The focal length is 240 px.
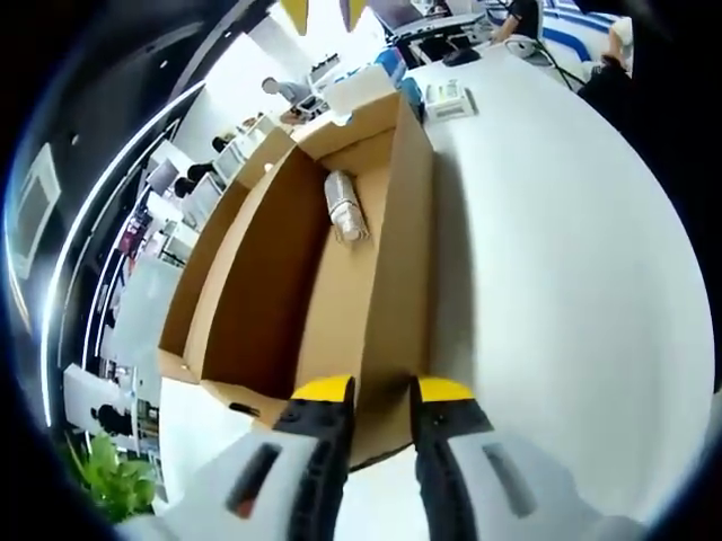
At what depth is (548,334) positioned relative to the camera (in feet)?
0.404

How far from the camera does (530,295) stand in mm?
141

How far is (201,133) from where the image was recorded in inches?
122.78

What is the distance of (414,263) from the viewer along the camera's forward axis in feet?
0.512

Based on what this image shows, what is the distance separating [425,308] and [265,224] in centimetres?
19.0

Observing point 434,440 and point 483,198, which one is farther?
point 483,198

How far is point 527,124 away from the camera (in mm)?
202

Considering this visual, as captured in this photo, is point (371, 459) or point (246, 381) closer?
point (371, 459)

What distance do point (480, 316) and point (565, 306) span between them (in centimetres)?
6.5

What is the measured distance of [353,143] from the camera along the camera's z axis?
26.7 cm

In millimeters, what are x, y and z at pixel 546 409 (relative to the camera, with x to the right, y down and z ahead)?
(106, 85, 102)

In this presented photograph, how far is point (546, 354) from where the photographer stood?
11.8 cm

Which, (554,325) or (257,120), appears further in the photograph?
(257,120)

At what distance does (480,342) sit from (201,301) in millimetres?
326

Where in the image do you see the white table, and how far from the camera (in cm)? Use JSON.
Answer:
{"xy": [565, 259], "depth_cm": 13.4}

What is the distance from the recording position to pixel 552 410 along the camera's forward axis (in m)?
0.100

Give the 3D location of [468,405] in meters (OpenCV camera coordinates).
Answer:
(0.036, 0.052, 0.079)

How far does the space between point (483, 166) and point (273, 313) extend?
0.267m

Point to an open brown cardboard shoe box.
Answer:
(371, 282)
